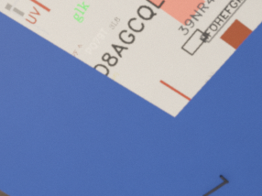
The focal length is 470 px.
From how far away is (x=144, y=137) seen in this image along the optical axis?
48.8 cm

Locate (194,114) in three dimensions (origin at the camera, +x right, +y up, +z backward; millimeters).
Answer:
(65, -17, -475)

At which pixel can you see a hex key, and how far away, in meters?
(217, 187), 0.526 meters

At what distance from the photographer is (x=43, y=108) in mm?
463

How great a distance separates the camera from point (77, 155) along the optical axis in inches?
19.50

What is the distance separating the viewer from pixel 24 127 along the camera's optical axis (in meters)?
0.474

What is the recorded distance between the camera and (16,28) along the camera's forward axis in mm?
418

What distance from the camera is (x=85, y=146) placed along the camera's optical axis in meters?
0.490

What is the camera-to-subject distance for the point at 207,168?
0.514 meters

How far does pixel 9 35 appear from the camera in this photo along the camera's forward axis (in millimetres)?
421
